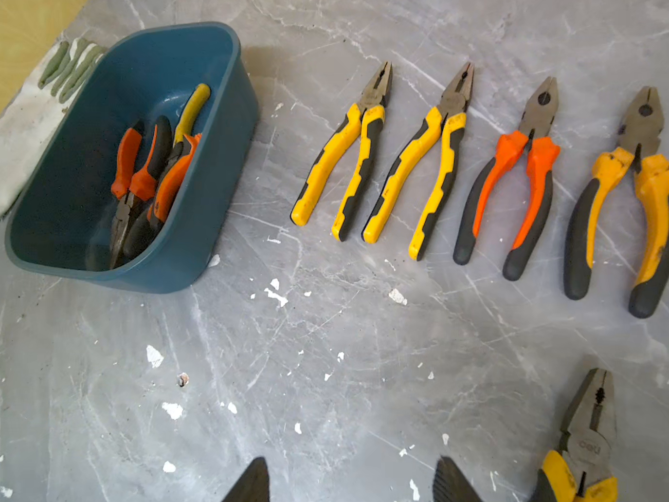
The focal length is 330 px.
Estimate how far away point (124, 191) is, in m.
0.320
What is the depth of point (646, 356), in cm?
20.2
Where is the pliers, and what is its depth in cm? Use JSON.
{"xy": [643, 121], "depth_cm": 23.4}
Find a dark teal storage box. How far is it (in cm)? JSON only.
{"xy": [144, 81], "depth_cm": 34.4}
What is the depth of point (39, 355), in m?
0.300
